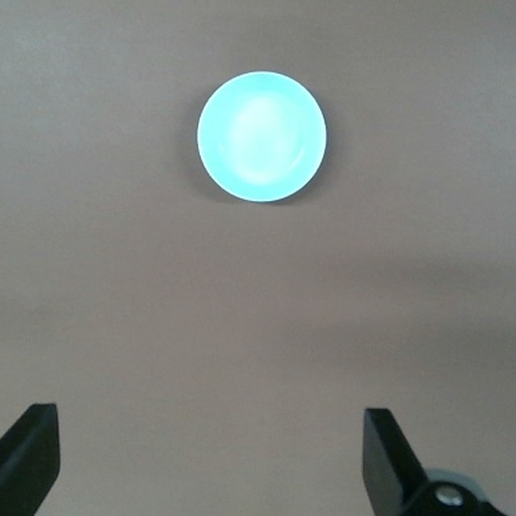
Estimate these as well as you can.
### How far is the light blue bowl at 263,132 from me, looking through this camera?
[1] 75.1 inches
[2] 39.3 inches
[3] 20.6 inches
[3] 20.6 inches

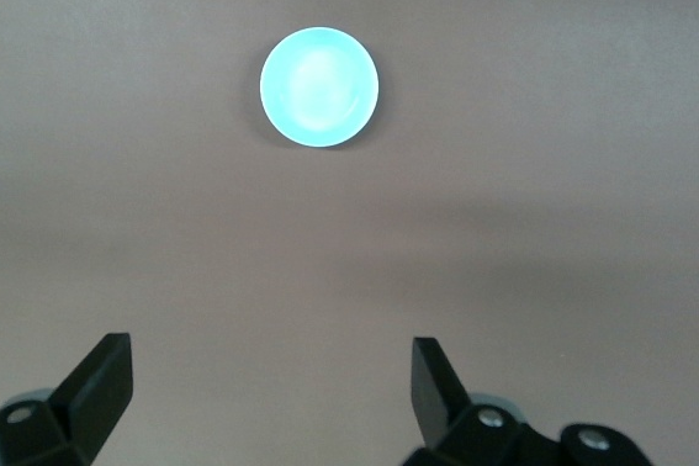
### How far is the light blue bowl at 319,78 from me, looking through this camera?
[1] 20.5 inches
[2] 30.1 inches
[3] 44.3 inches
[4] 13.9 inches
[1] 20.5 inches

